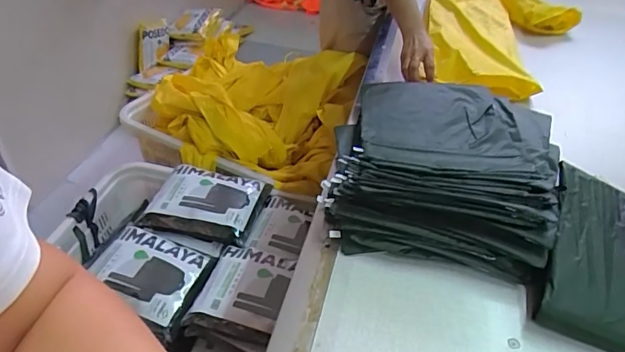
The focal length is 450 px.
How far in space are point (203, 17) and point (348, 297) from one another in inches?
83.25

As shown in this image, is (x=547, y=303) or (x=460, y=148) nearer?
(x=547, y=303)

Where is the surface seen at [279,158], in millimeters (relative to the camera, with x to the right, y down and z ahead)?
(-113, -59, 1530)

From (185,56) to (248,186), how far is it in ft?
3.780

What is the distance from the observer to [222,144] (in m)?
1.410

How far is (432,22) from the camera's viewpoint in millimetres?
1261

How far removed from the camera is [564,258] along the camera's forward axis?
23.00 inches

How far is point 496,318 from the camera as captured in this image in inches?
22.55

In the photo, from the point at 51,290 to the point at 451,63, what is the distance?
97.0cm

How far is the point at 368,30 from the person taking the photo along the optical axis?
1.580 metres

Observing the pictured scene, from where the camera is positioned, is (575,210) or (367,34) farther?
(367,34)

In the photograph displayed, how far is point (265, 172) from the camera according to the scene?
1.393 m

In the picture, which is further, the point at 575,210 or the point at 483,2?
the point at 483,2

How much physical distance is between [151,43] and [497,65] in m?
1.602

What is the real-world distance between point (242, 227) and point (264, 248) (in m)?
0.076

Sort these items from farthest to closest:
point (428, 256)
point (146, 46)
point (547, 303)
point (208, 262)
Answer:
1. point (146, 46)
2. point (208, 262)
3. point (428, 256)
4. point (547, 303)

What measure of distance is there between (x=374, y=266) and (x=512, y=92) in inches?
23.33

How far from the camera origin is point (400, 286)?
23.77 inches

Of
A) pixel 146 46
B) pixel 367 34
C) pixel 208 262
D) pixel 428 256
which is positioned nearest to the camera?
pixel 428 256

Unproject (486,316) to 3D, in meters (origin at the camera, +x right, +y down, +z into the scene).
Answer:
(0.222, 0.179, 0.575)

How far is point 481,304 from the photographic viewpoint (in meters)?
0.588

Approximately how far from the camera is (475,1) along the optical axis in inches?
55.98

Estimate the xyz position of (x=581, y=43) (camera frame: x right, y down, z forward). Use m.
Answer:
(0.845, -0.415, 1.418)
